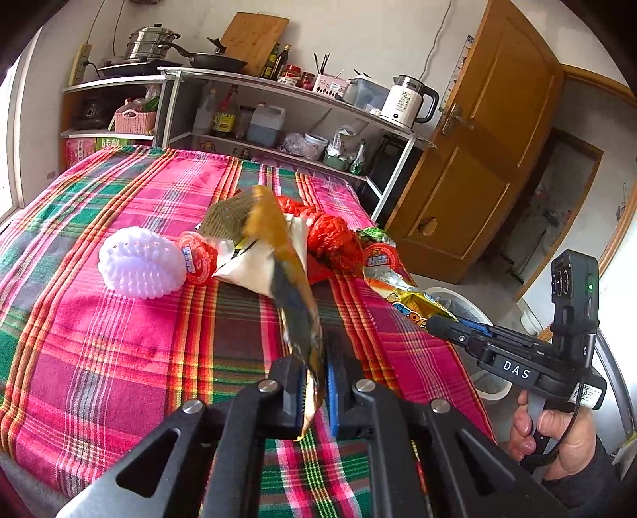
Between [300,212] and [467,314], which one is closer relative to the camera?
[300,212]

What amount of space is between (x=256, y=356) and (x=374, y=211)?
41.06 inches

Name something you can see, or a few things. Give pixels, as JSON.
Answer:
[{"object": "yellow bag", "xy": [287, 279]}]

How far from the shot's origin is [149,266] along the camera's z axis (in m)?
0.141

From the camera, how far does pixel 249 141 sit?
1.094 meters

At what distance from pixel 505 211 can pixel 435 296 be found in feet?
4.411

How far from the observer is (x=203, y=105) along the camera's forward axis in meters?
0.898

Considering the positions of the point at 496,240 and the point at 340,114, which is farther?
the point at 496,240

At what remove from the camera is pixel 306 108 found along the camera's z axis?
1119 mm

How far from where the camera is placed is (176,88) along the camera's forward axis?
63.9 cm

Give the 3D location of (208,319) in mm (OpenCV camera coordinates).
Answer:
(-81, 35, 174)

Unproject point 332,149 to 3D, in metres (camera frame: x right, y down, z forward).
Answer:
(0.091, -0.640, 1.141)

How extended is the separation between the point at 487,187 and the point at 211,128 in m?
1.535

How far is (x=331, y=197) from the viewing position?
46.6cm

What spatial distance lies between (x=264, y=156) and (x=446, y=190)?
97.5 cm

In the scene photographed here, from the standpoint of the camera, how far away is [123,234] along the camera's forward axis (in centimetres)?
12.4

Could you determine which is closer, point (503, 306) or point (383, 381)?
point (383, 381)

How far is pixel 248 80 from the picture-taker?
0.669 m
